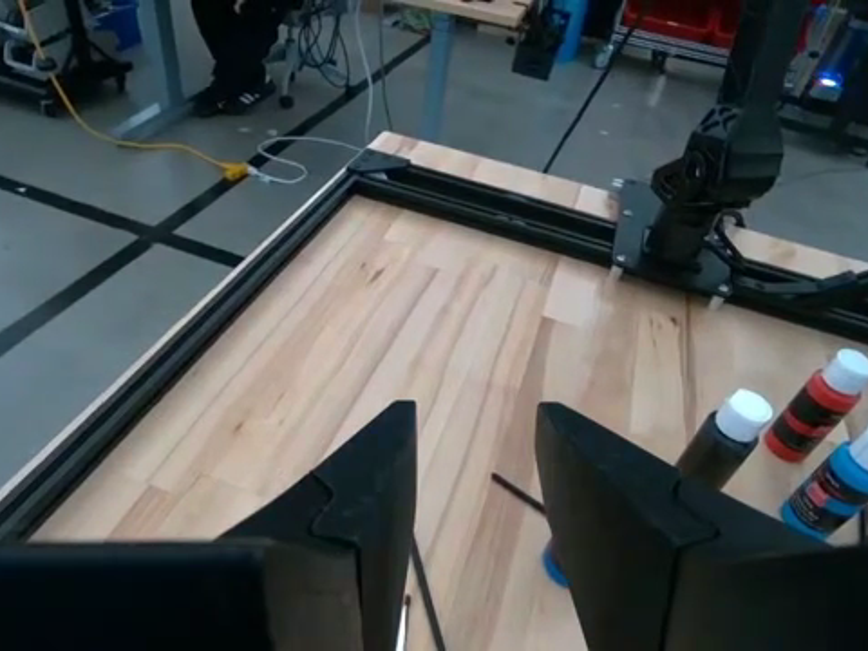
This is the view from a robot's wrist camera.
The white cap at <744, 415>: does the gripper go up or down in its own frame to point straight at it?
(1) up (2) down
(2)
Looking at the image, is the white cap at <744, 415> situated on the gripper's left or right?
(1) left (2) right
(2)
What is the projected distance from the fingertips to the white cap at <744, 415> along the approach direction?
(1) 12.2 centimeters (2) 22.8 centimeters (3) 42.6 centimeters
(2)
